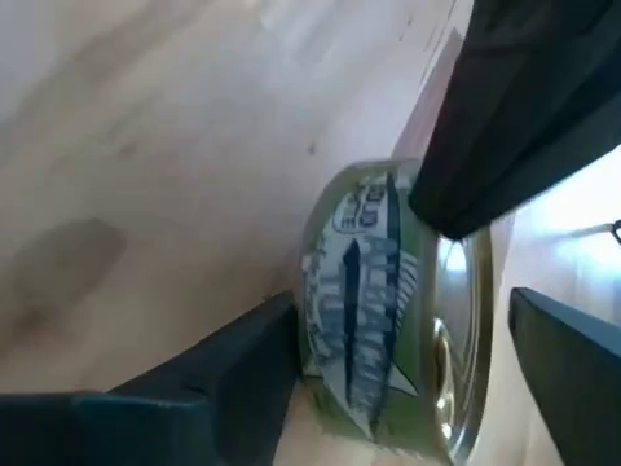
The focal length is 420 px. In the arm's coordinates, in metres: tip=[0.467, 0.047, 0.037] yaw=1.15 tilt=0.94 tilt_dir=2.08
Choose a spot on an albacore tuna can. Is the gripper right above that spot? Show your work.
Albacore tuna can: at (397, 306)
Where the gripper would land: (320, 323)
Error right in the image: about -0.021 m (as if seen from straight overhead; perspective puts the point's pixel right of the landing spot)
Error up in the image: about -0.004 m
Image right, in the arm's axes = (cos(yaw), sin(yaw)) = (cos(1.15), sin(1.15)) = (0.408, 0.913)
Image up, in the arm's axes = (-sin(yaw), cos(yaw)) = (-0.913, 0.408)
Move = error right * image right + error up * image up = -0.021 * (0.408, 0.913) + (-0.004) * (-0.913, 0.408) = (-0.005, -0.021) m
Target = tip + move = (0.467, 0.047) + (-0.005, -0.021) = (0.462, 0.026) m
Distance to move = sqrt((-0.005)^2 + (-0.021)^2) = 0.022 m
Lined up (within 0.02 m)? 0.022 >= 0.02, so no
